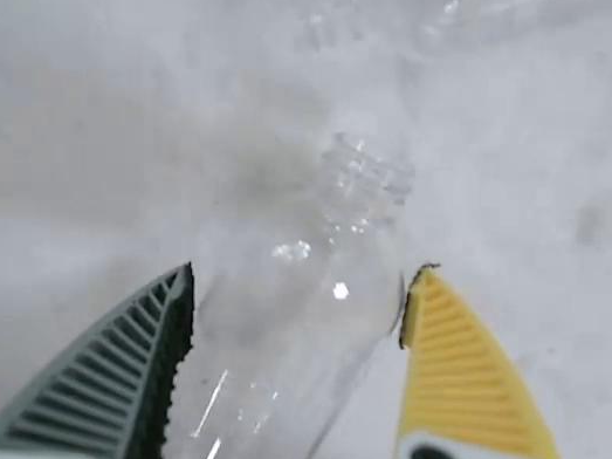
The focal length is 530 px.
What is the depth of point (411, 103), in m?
0.126
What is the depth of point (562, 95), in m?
0.125
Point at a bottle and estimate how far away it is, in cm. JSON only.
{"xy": [301, 305], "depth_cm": 14.8}
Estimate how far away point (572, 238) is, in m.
0.139
